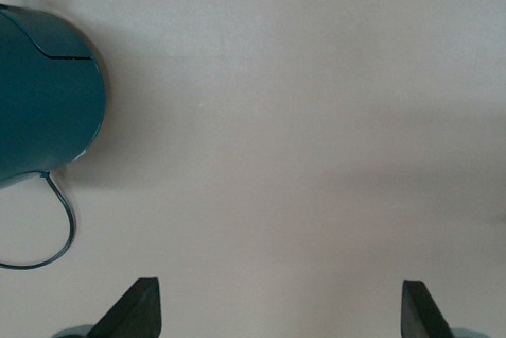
hand lateral shift for the large dark teal cylinder = 287 millimeters left
lens-to-large dark teal cylinder distance = 443 millimeters
